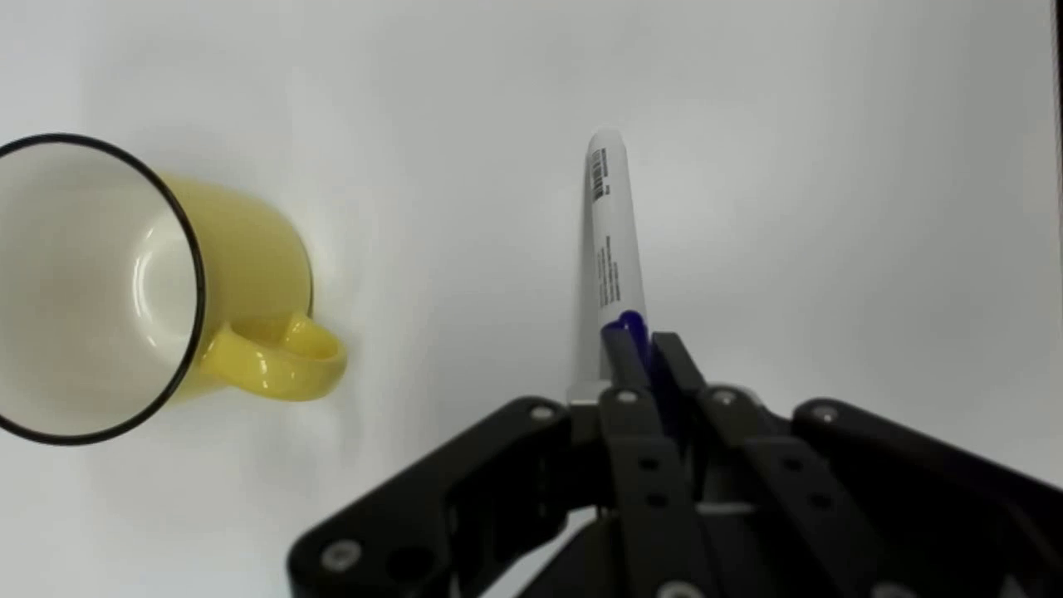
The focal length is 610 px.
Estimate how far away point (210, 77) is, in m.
0.275
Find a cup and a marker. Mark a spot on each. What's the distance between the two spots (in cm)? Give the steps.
Cup: pixel (156, 267), depth ≈ 26.9 cm
Marker: pixel (618, 271), depth ≈ 19.8 cm
Offset in the image plane ≈ 19.4 cm
Depth offset = 26.9 − 19.8 = 7.1 cm
Total distance = √(offset in the image plane² + depth offset²) = √(19.4² + 7.1²) = 20.7 cm
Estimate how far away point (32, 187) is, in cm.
19.0
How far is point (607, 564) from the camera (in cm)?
8.5
